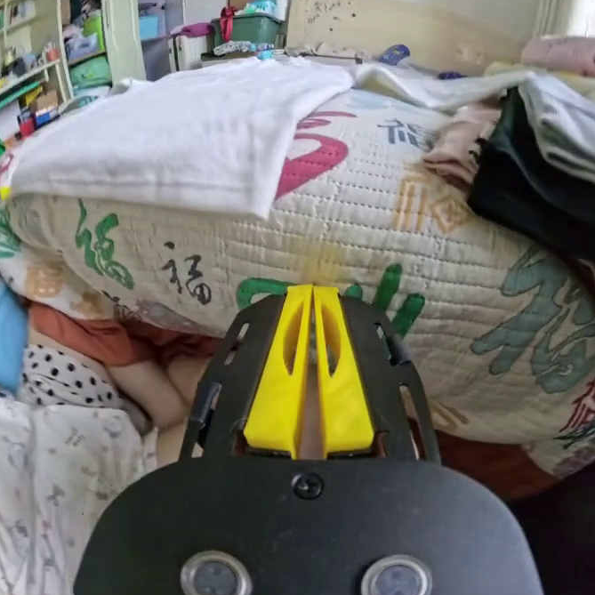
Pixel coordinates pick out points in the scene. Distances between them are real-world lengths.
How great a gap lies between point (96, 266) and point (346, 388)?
0.368 metres

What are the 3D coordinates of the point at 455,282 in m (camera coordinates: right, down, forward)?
(0.119, -0.011, 0.165)

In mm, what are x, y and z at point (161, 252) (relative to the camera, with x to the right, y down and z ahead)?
(-139, -46, 232)

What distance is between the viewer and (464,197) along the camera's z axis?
0.171 metres

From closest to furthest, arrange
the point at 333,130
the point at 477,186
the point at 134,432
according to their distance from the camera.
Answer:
the point at 477,186 → the point at 333,130 → the point at 134,432

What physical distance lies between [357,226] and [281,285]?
0.251ft

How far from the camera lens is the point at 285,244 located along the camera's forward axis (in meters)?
0.194

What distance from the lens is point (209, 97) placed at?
23.6 centimetres

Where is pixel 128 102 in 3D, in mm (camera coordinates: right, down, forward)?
(-269, -301, 269)

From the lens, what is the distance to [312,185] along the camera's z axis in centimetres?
18.8

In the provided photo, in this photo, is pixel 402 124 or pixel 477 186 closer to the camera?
pixel 477 186

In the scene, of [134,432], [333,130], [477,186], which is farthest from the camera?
[134,432]

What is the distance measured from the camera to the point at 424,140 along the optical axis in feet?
0.730

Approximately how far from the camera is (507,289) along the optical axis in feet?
0.509

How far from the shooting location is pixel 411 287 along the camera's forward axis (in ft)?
0.574

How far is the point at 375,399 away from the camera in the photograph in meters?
0.068

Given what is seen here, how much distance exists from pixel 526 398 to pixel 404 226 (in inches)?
8.74

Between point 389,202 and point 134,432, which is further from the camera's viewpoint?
point 134,432

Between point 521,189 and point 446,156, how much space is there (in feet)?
0.235

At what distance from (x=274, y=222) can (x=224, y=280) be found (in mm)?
73

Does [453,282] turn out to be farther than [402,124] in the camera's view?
No

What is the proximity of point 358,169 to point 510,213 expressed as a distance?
0.129 meters

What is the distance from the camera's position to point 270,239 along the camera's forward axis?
0.195 m
